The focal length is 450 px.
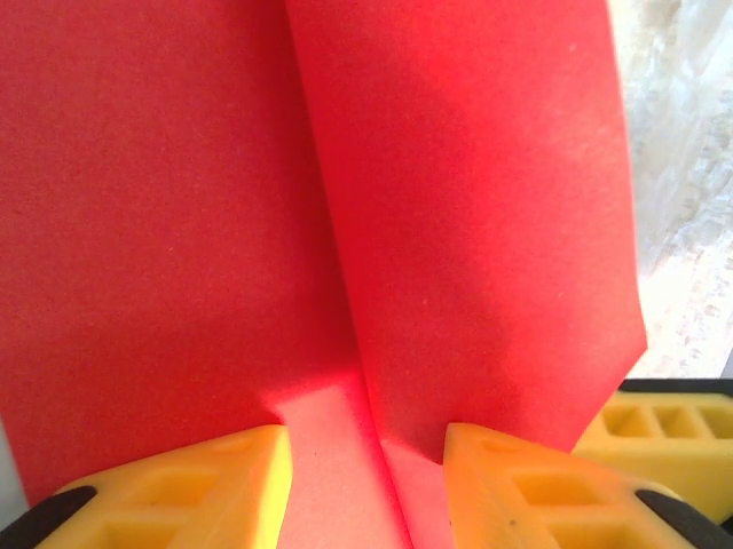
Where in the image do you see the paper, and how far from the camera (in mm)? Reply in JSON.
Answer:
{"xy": [458, 205], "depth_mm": 79}

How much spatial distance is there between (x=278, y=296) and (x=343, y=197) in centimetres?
2.1

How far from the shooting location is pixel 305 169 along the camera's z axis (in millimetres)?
77

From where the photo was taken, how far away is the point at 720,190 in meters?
0.241

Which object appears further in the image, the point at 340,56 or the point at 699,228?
the point at 699,228

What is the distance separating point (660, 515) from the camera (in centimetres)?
5.8

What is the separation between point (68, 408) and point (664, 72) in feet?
0.625

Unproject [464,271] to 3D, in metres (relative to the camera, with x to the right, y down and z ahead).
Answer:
(0.019, -0.001, 0.083)

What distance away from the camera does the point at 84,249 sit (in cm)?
6.1

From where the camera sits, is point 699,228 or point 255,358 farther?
point 699,228

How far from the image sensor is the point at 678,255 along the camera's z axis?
9.05 inches

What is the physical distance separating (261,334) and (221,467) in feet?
0.071

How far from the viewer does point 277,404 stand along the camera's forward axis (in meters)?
0.082

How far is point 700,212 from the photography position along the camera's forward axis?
0.752ft

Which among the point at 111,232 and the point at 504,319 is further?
the point at 504,319

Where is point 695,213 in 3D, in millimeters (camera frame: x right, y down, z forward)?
(170, -33, 225)

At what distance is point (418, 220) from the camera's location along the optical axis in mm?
81

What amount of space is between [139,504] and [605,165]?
0.090m
